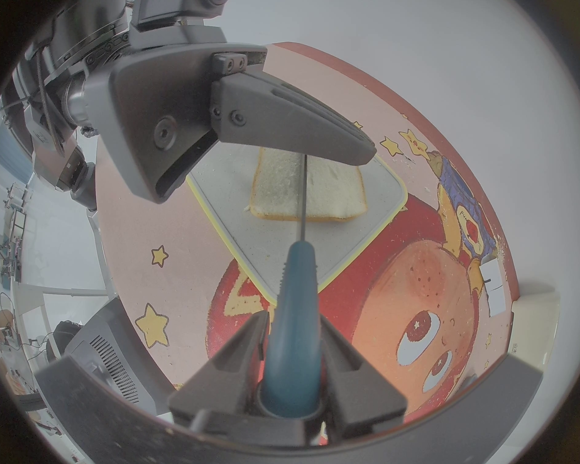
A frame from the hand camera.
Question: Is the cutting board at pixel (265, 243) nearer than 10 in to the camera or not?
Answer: yes

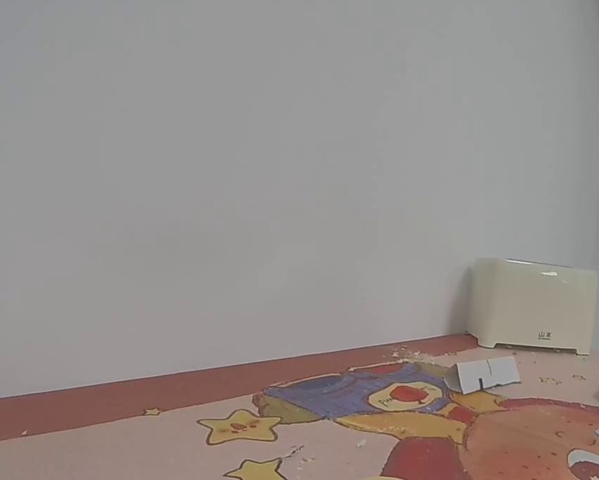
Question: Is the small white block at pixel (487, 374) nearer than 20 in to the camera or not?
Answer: yes

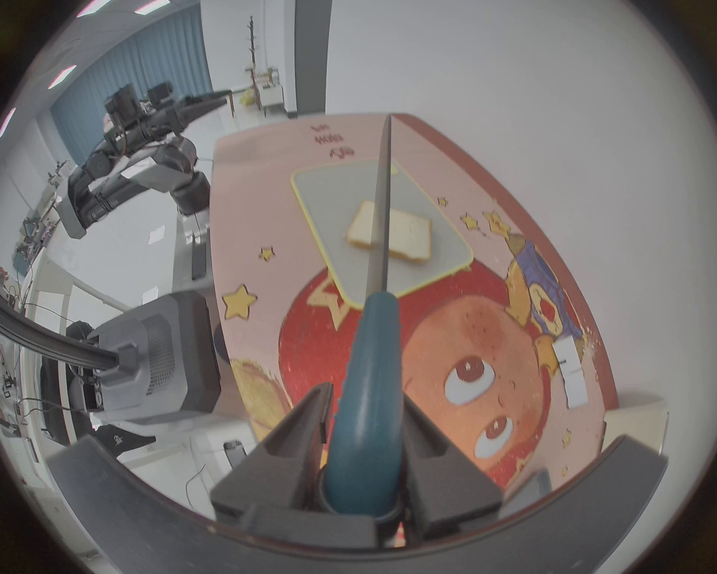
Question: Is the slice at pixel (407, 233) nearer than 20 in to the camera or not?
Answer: yes

